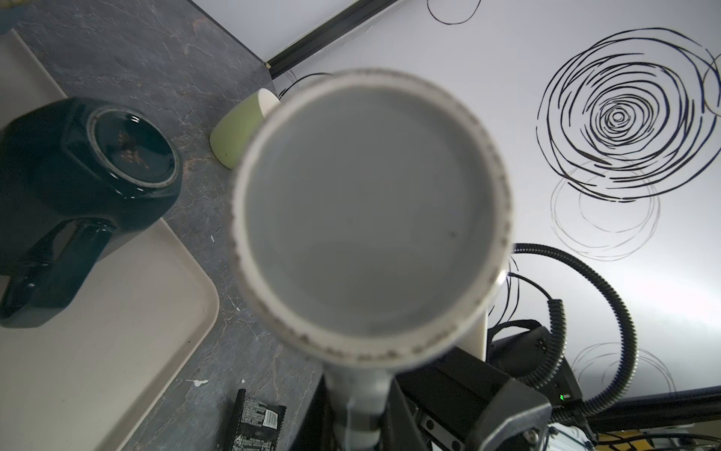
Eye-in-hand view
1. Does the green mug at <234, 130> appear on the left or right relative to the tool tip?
left
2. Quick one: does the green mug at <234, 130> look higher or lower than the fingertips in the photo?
higher
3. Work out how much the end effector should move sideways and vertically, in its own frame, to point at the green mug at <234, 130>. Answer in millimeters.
left by 165 millimeters, up by 47 millimeters
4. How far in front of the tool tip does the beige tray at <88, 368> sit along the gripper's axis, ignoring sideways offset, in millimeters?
61 millimeters
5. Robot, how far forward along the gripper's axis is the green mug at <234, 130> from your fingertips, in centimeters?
30.5 centimeters
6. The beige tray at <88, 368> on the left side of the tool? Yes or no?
yes
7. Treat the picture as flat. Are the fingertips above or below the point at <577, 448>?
above
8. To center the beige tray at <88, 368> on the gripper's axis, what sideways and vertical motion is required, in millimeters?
left by 192 millimeters, down by 76 millimeters
